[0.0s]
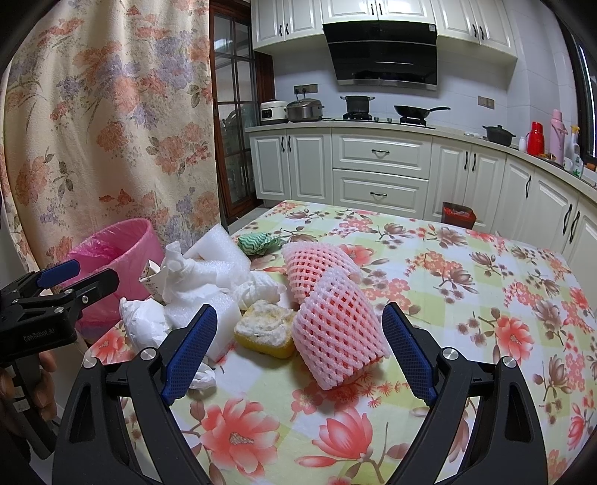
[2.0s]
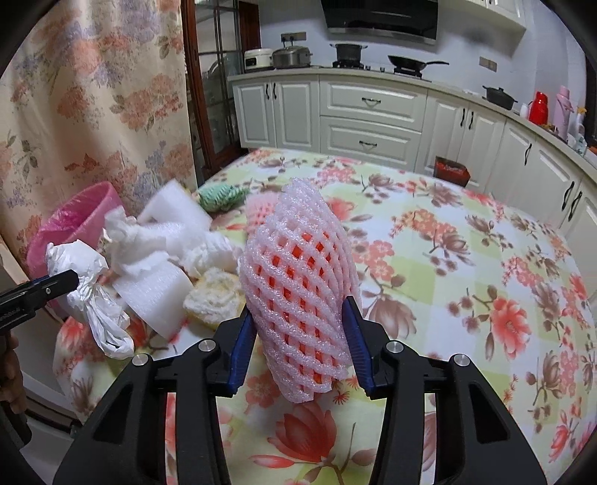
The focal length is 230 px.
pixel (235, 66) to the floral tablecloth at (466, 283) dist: 242.9 cm.
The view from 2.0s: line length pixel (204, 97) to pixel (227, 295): 194.4 cm.
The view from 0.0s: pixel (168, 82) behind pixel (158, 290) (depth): 15.8 cm.
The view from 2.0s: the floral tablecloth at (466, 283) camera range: 21.8 cm.
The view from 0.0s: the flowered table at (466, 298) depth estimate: 26.0 cm.
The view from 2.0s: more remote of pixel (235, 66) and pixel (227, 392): Pixel (235, 66).
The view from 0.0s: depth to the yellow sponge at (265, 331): 21.7 cm.
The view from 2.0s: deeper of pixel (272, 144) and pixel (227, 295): Pixel (272, 144).
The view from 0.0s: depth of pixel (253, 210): 220.1 cm.
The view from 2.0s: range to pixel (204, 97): 148.0 cm.
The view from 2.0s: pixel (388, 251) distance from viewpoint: 26.1 cm.
